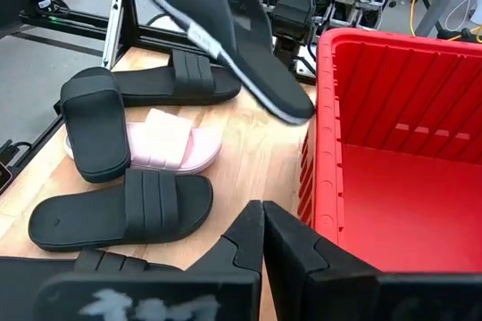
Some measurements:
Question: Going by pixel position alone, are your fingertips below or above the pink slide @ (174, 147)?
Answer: Below

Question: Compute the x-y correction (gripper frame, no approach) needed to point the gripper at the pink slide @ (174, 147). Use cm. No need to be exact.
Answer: Left: 10 centimeters and down: 8 centimeters

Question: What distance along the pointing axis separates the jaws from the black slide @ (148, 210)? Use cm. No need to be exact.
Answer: ~22 centimeters

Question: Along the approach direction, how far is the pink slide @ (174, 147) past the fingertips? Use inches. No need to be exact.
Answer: ~13 inches

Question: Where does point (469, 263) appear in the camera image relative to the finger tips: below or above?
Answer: Below

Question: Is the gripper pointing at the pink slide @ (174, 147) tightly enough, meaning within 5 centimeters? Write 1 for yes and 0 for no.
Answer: 0

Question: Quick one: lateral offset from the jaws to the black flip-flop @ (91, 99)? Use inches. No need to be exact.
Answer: Left: 9 inches

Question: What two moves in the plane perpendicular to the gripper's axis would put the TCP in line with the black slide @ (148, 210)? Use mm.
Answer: Left: 116 millimeters and down: 128 millimeters

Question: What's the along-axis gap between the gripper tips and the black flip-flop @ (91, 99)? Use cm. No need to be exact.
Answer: ~35 centimeters

